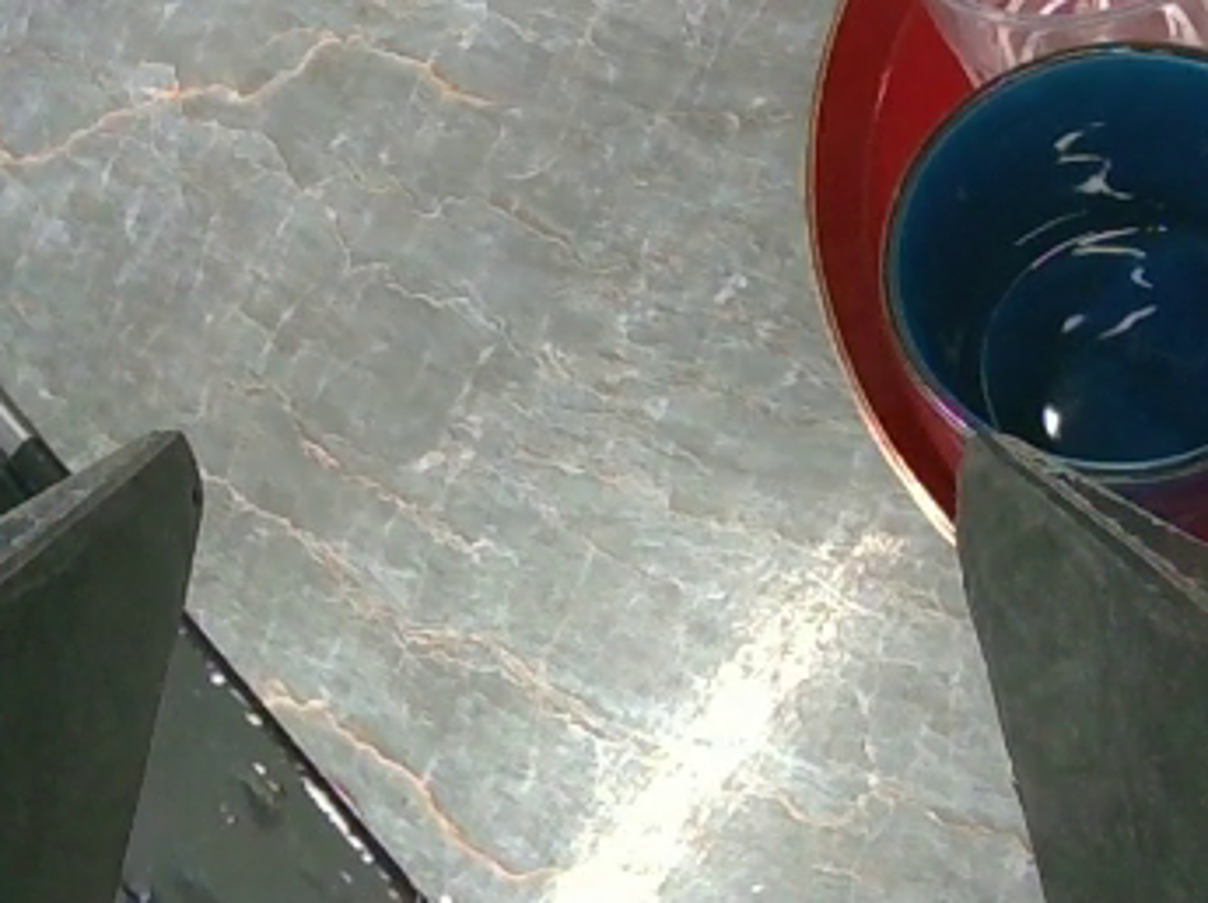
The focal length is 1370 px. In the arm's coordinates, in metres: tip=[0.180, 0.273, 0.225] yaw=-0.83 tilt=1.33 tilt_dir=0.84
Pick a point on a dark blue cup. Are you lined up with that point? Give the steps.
Dark blue cup: pixel (1146, 264)
Where the gripper would land if lowered straight down: (937, 709)
Error right in the picture ≈ 0.065 m
Error up in the picture ≈ 0.095 m
Picture right, in the arm's axes = (cos(yaw), sin(yaw)) = (cos(-0.83), sin(-0.83)) = (0.675, -0.738)
Picture up, in the arm's axes = (-sin(yaw), cos(yaw)) = (0.738, 0.675)
Move = error right × picture right + error up × picture up = 0.065 × (0.675, -0.738) + 0.095 × (0.738, 0.675) = (0.114, 0.016) m
Goal = tip + move = (0.180, 0.273) + (0.114, 0.016) = (0.294, 0.289) m
Length of the move = √(0.114² + 0.016²) = 0.115 m
Lined up (within 0.02 m)? 0.115 ≥ 0.02, so no
